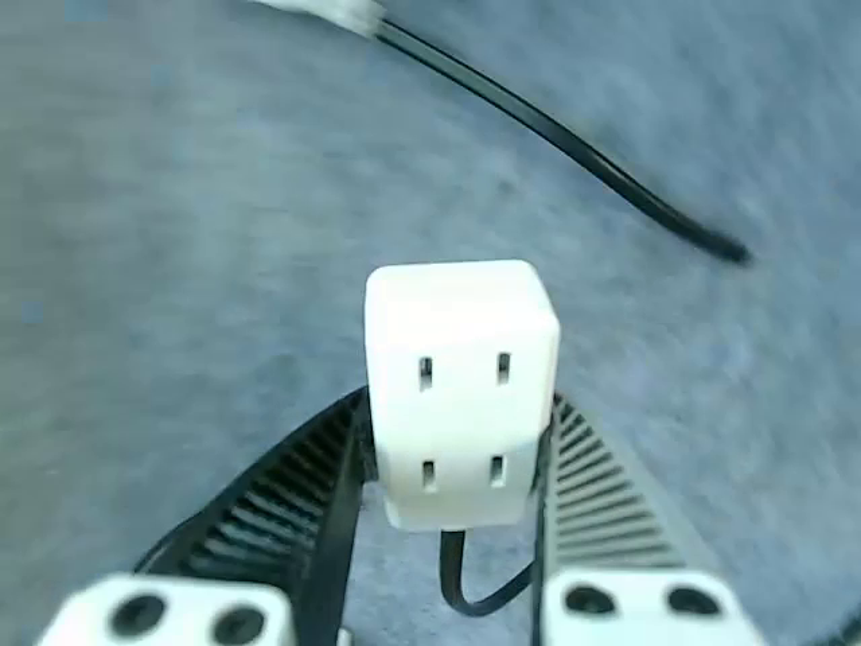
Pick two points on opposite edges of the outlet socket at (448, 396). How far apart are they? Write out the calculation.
Physical size: about 3.4 cm
Edges: (370, 400), (553, 392)
Apparent size = sqrt((553 - 370)^2 + (400 - 392)^2) = 183 px
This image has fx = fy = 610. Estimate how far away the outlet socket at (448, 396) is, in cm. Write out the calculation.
Depth = focal length * physical size / apparent size = 610 * 3.4 / 183 = 11.3 cm
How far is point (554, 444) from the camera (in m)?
0.110
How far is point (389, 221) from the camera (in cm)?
19.9
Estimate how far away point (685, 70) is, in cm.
16.7
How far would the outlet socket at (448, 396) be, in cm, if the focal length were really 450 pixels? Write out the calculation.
Depth = focal length * physical size / apparent size = 450 * 3.4 / 183 = 8.4 cm
